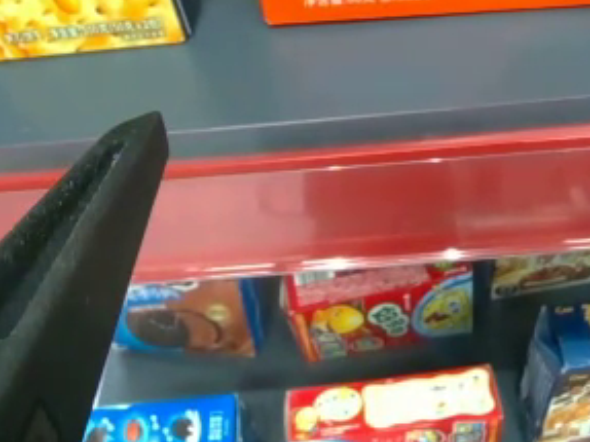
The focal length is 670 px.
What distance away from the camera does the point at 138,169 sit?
0.380ft

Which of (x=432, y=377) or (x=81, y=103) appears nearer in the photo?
(x=81, y=103)

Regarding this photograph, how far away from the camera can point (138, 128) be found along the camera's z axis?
0.12 m

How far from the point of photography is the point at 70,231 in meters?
0.10

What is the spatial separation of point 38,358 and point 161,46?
16.1 centimetres

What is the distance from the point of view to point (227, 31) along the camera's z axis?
22.7 centimetres

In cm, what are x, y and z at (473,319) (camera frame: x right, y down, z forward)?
(14.6, 8.0, 54.3)

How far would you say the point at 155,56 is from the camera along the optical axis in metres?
0.23

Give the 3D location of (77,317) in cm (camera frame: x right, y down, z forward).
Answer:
(-2.9, 1.3, 9.6)

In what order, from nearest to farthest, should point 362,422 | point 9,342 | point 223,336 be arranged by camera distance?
point 9,342 → point 362,422 → point 223,336

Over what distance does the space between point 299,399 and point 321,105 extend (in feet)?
0.99

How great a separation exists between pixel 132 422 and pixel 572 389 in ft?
0.92

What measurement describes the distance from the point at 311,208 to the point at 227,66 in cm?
5.6

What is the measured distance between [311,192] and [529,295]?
39.2 cm

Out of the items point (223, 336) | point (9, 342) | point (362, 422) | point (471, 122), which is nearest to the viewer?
point (9, 342)

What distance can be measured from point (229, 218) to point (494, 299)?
1.296 feet

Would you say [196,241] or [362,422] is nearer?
[196,241]

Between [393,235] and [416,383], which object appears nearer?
[393,235]

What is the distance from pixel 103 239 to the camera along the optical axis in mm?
103

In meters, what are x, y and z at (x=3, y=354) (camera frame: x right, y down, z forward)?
(-0.033, 0.015, 0.083)

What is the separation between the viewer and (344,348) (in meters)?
0.54

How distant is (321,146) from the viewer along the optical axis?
0.648 ft

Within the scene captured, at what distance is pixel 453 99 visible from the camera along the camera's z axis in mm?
195
